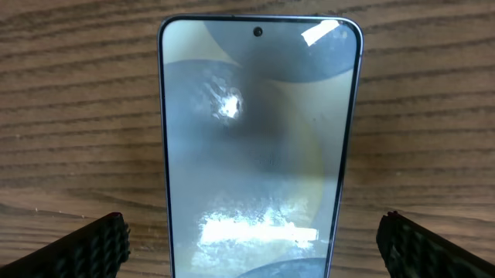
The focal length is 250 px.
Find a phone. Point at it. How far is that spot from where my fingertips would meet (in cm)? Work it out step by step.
Where the fingertips would meet: pixel (245, 228), depth ≈ 9.5 cm
Phone: pixel (260, 70), depth ≈ 9.5 cm
Forward = object depth - fingertip depth = 9.5 - 9.5 = 0.0 cm
Right of the fingertips ≈ 0.5 cm
Down from the fingertips ≈ -6.0 cm
Distance = √(forward² + right² + down²) = √(0.0² + 0.5² + (-6.0)²) = 6.0 cm
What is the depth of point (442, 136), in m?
0.10
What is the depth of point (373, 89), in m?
0.10
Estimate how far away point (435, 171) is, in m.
0.11
